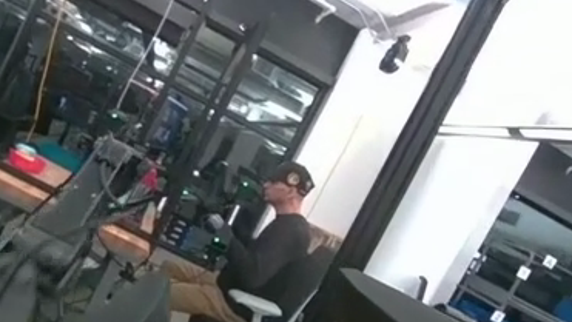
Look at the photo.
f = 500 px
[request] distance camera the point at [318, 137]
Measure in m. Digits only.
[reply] 5.14
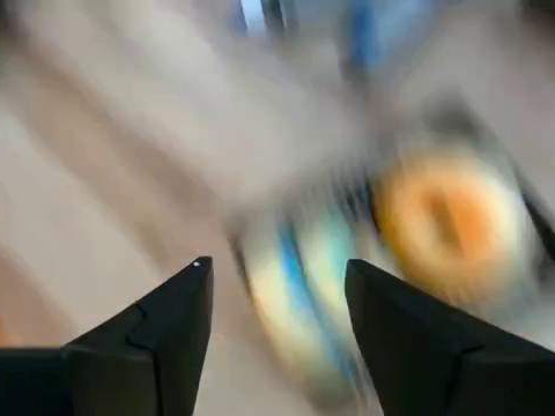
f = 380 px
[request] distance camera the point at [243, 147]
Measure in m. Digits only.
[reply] 0.29
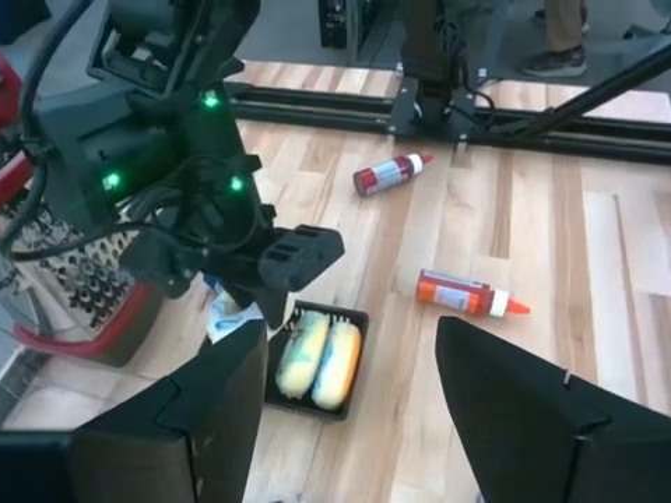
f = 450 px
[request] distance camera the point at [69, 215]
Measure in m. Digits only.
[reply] 0.27
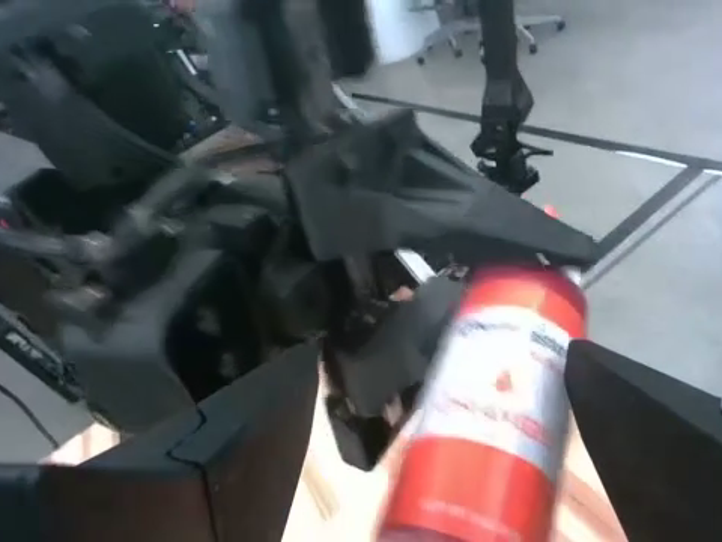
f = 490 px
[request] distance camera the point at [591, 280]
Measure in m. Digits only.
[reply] 1.73
